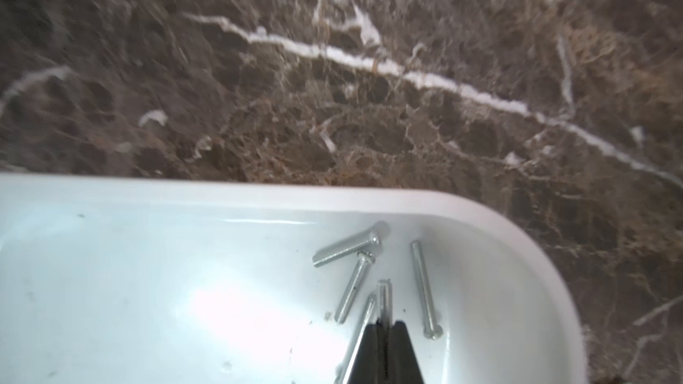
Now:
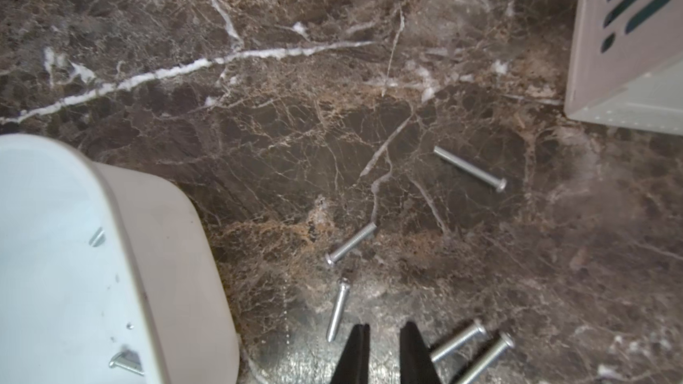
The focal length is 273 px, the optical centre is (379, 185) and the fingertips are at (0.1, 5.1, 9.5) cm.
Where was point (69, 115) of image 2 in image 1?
[326, 73]
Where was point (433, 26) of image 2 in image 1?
out of view
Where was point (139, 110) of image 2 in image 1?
[423, 121]
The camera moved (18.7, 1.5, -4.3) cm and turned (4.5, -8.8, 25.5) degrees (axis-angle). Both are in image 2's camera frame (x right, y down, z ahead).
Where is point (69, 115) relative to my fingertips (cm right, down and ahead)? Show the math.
Match in image 1: (326, 73)
Lens distortion: small
With the camera's turn undone = (326, 73) rotated by (-4.5, 8.8, -25.5) degrees = (332, 122)
Parallax in x = 332 - 69 = 263 px
Pixels from centre = 332 - 379 = -47 px
Depth = (focal length * move right - pixels from centre * move ahead) / parallax = (273 * 18.7 - (-47) * (-4.3)) / 263 = (5105.1 - 202.1) / 263 = 4903 / 263 = 18.6 cm
Right of the camera ~ -21.3 cm
Down from the camera ~ -4.5 cm
From the fingertips = (right, down, depth) - fingertips = (-21.3, -4.5, 18.6) - (0.1, 5.1, 9.5) = (-21.4, -9.6, 9.1) cm
Between the fingers? no
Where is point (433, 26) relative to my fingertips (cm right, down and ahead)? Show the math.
Match in image 1: out of view, so can't triangulate
Depth ~ 16.3 cm
Right of the camera ~ 3.2 cm
Down from the camera ~ -8.9 cm
From the fingertips = (right, down, depth) - fingertips = (3.2, -8.9, 16.3) - (0.1, 5.1, 9.5) = (3.1, -14.0, 6.8) cm
Between the fingers? no
